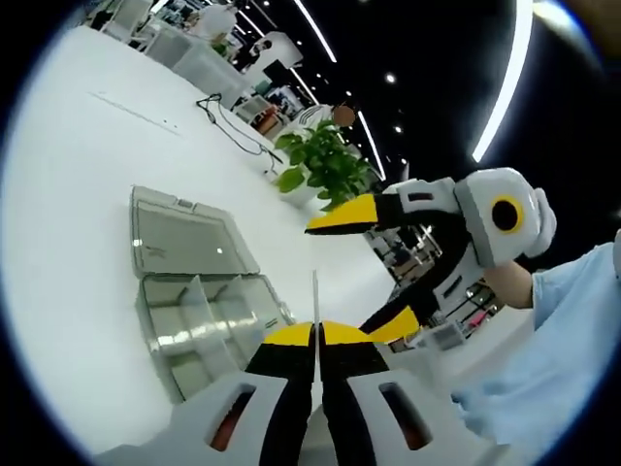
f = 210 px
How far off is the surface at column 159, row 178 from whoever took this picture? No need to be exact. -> 24 cm.
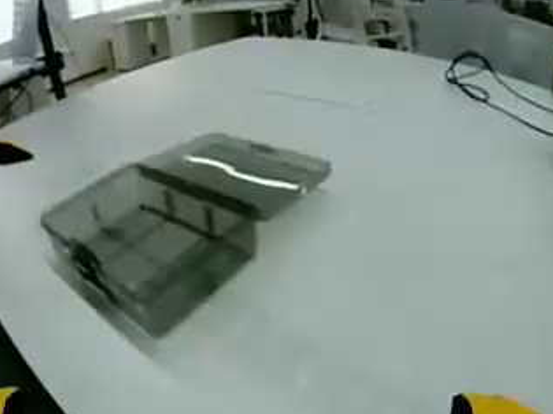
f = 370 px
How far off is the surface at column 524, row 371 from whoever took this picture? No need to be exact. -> 19 cm.
